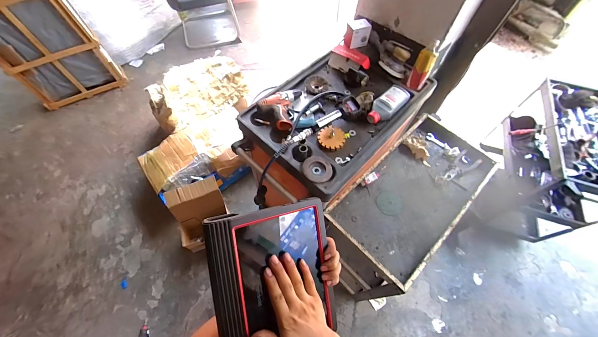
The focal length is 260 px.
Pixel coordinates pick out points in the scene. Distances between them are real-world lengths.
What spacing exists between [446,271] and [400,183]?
1.970 ft

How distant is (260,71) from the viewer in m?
2.033

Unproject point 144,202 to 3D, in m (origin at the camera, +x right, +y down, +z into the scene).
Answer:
(-0.931, 0.207, 1.534)

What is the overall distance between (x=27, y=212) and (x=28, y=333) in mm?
647

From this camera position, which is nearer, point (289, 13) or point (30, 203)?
point (30, 203)

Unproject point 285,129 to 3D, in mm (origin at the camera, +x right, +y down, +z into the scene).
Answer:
(-47, -132, 855)

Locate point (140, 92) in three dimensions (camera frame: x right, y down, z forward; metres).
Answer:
(-1.168, -0.556, 1.881)

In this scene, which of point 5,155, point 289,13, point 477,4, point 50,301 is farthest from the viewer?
point 289,13

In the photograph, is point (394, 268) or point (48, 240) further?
point (48, 240)

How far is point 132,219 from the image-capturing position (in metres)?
1.501

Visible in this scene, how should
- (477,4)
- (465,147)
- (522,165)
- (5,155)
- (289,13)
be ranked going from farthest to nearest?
(289,13), (5,155), (522,165), (465,147), (477,4)

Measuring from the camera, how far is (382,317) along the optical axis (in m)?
1.198

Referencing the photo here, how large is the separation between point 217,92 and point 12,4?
3.478ft

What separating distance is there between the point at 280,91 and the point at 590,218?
1.120 metres

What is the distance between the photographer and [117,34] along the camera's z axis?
6.066 ft

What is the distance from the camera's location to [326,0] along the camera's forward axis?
1958mm

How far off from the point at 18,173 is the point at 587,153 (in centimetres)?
269.3

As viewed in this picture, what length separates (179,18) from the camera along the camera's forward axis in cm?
211.9

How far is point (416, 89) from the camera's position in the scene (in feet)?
3.092

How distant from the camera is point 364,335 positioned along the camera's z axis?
1150mm

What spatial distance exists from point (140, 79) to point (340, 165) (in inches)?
74.56

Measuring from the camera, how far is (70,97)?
1.776m
